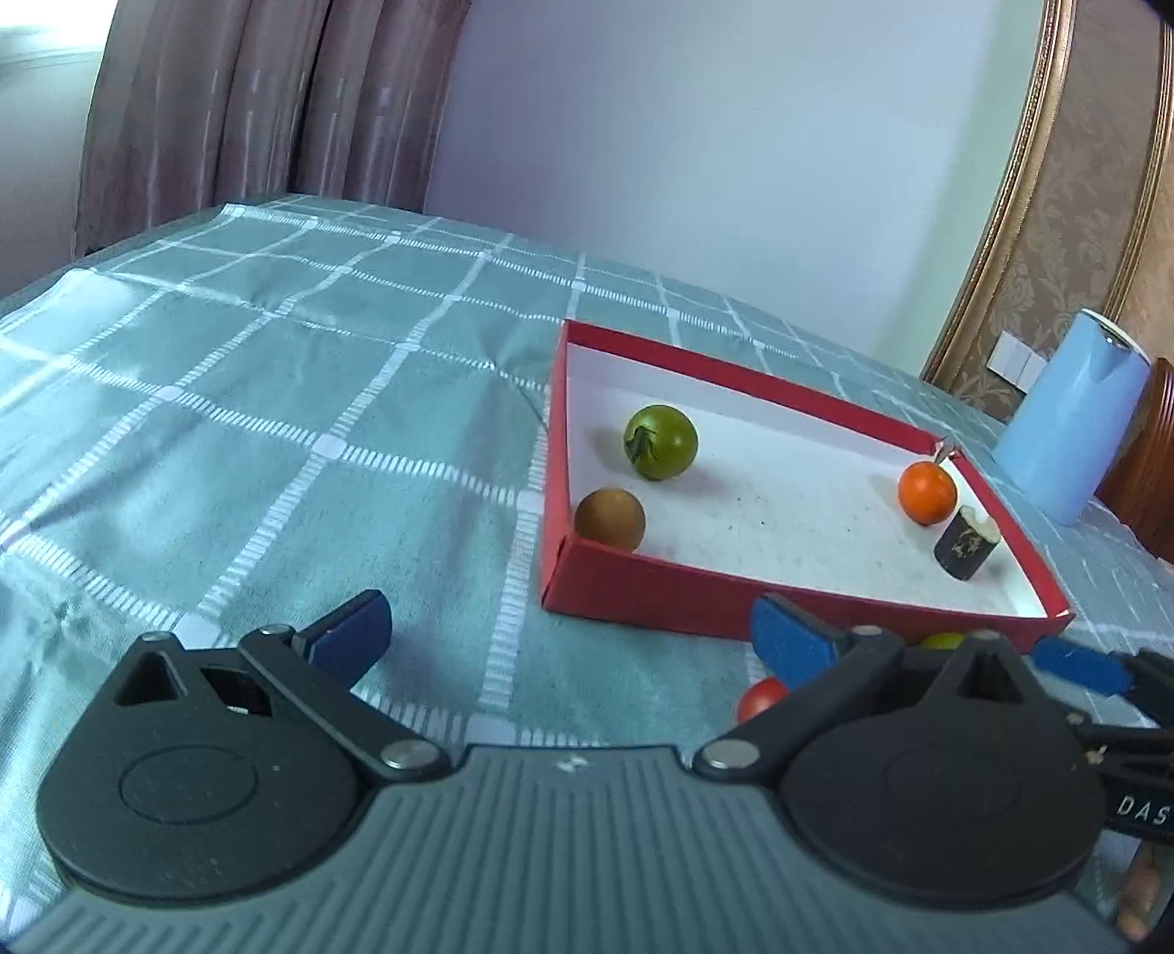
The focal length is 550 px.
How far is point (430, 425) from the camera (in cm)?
24.9
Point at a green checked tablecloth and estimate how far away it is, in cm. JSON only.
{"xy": [257, 412], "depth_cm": 21.9}
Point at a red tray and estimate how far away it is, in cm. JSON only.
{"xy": [661, 591], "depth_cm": 17.2}
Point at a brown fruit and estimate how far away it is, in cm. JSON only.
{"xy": [610, 518], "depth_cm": 19.5}
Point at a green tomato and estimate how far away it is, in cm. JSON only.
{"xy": [661, 442], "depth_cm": 24.7}
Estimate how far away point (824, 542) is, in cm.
26.1
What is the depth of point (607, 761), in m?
0.060
